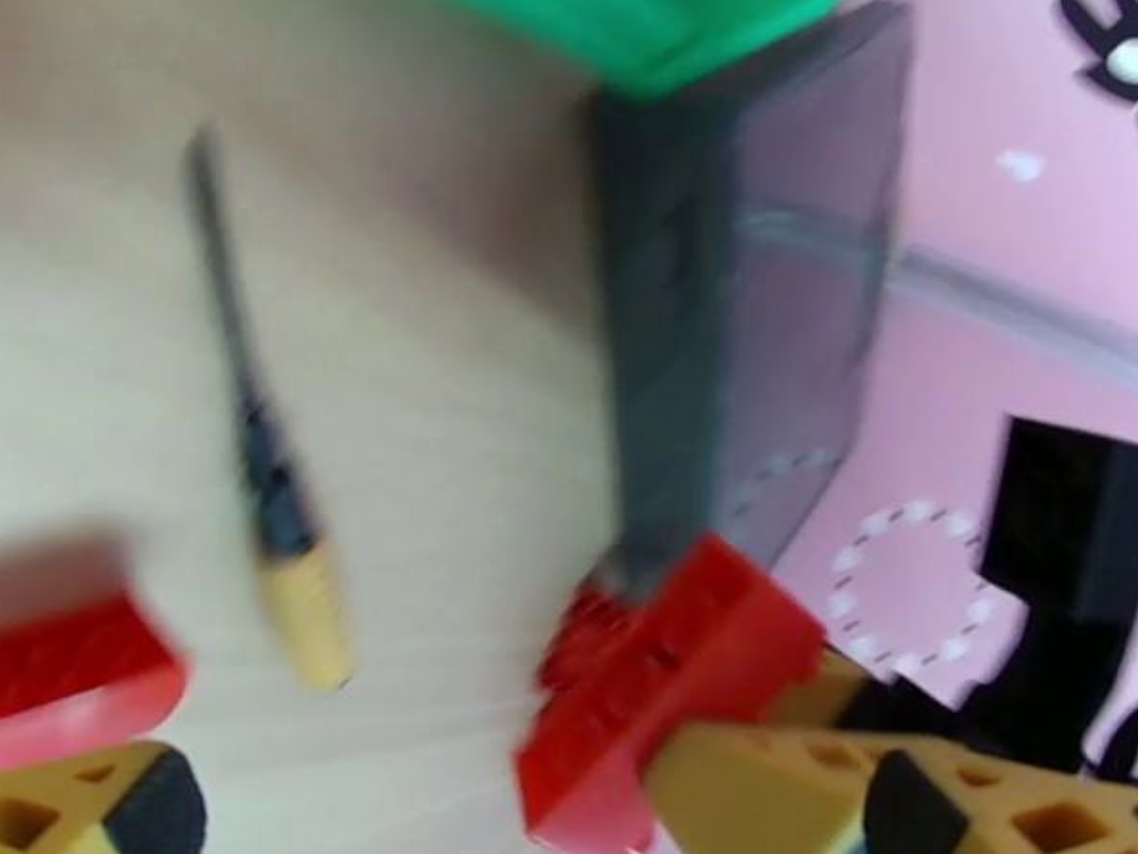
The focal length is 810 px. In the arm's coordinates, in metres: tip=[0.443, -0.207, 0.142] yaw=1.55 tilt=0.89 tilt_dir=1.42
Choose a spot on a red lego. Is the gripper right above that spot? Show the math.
Red lego: at (720, 642)
Spot straight below the gripper: (84, 421)
Gap right in the picture ≈ 0.047 m
Gap up in the picture ≈ -0.013 m
Picture right, in the arm's axes = (cos(yaw), sin(yaw)) = (cos(1.55), sin(1.55)) = (0.021, 1.000)
Picture up, in the arm's axes = (-sin(yaw), cos(yaw)) = (-1.000, 0.021)
Move = gap right × picture right + gap up × picture up = 0.047 × (0.021, 1.000) + (-0.013) × (-1.000, 0.021) = (0.014, 0.047) m
Goal = tip + move = (0.443, -0.207) + (0.014, 0.047) = (0.457, -0.160) m
Distance to move = √(0.014² + 0.047²) = 0.049 m
Lined up (within 0.02 m)? 0.049 ≥ 0.02, so no
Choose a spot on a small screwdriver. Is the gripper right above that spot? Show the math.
Small screwdriver: at (300, 583)
Spot straight below the gripper: (84, 421)
Gap right in the picture ≈ 0.035 m
Gap up in the picture ≈ -0.062 m
Picture right, in the arm's axes = (cos(yaw), sin(yaw)) = (cos(1.55), sin(1.55)) = (0.021, 1.000)
Picture up, in the arm's axes = (-sin(yaw), cos(yaw)) = (-1.000, 0.021)
Move = gap right × picture right + gap up × picture up = 0.035 × (0.021, 1.000) + (-0.062) × (-1.000, 0.021) = (0.063, 0.034) m
Goal = tip + move = (0.443, -0.207) + (0.063, 0.034) = (0.506, -0.173) m
Distance to move = √(0.063² + 0.034²) = 0.072 m
Lined up (within 0.02 m)? 0.072 ≥ 0.02, so no
